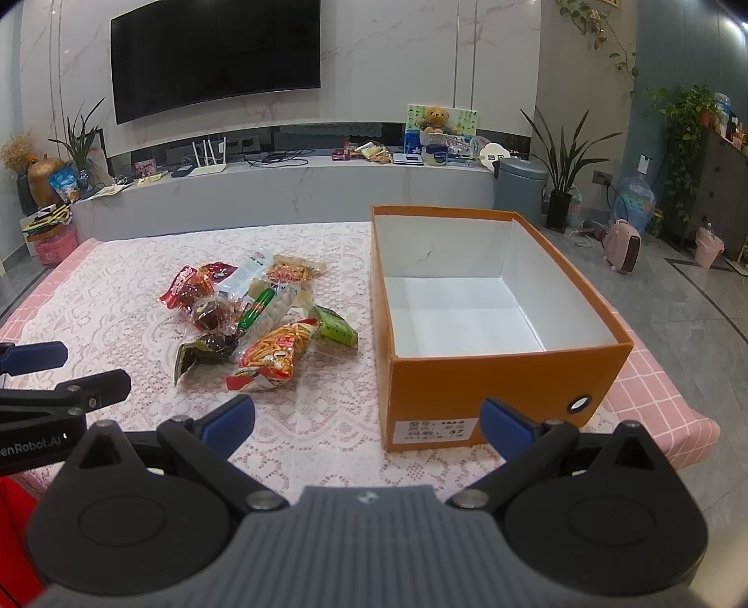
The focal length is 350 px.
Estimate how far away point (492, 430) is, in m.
0.117
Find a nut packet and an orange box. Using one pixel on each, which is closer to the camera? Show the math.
Nut packet: pixel (266, 366), depth ~ 31.0 cm
Orange box: pixel (479, 309), depth ~ 45.8 cm
Compare the depths: 31.0 < 45.8
Answer: nut packet
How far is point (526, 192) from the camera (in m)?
1.387
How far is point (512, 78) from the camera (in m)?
1.448
